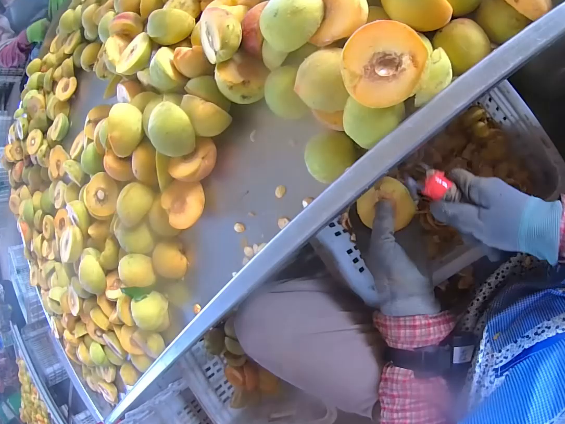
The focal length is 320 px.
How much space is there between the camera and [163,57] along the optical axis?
0.335m

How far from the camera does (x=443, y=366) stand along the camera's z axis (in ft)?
0.959

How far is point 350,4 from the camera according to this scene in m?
0.214

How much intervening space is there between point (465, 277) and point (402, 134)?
0.502 metres

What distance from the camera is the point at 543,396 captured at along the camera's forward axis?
0.529 ft

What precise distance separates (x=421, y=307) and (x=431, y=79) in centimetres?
22.3

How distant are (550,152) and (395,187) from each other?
0.222m

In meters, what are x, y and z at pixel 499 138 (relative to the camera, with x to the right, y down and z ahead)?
(0.332, -0.124, 0.411)

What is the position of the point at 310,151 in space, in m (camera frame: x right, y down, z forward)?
(0.025, -0.056, 0.292)

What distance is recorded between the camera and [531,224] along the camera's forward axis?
0.699 feet

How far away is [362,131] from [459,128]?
31.2 centimetres

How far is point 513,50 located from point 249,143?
0.277 metres

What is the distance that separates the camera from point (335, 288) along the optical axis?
360mm

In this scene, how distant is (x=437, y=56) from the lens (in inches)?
7.97

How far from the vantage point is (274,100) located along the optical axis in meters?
0.295

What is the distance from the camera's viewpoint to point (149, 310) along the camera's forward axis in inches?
16.44

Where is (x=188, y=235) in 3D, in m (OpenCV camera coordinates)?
(-0.127, 0.028, 0.414)

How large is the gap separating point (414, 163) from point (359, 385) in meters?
0.380
